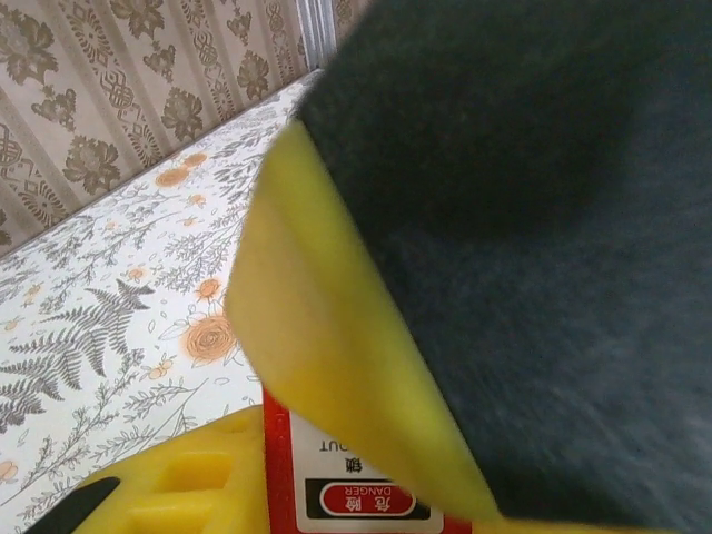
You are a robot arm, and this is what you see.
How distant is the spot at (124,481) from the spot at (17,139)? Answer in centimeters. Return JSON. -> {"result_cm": 53.5}
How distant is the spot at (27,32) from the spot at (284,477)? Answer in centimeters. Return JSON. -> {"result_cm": 54.9}
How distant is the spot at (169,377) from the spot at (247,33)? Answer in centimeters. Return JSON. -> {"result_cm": 53.7}
